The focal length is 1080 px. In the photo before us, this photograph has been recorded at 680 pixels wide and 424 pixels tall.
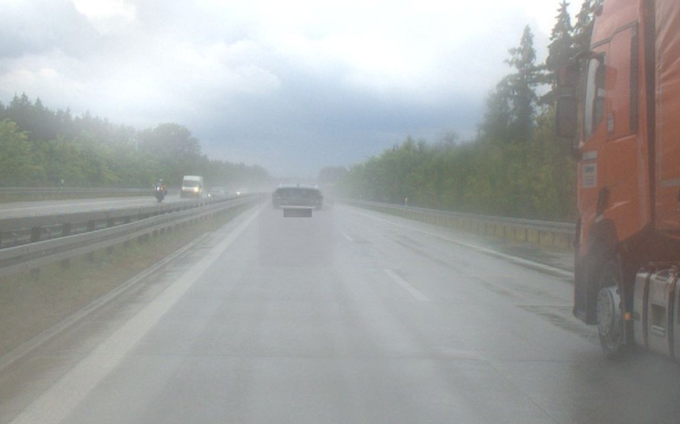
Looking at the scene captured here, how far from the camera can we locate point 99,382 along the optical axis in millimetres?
8611

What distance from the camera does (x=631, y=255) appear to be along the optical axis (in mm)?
9224

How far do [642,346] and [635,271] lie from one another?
0.69m

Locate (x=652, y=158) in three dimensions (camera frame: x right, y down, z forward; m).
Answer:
(2.53, -0.42, 8.84)

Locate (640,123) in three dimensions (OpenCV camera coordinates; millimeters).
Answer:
(2497, -707, 9061)

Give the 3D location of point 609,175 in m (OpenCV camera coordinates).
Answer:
(2.48, -0.33, 10.04)

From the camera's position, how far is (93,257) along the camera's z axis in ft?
62.5

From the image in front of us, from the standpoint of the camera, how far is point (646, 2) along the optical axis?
9134 millimetres

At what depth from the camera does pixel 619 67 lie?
380 inches

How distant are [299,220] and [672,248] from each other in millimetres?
18856

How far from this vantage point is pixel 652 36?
896cm

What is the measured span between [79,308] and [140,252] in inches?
351

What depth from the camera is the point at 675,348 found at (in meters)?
8.15

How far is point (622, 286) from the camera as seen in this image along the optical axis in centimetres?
914

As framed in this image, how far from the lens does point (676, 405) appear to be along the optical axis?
314 inches
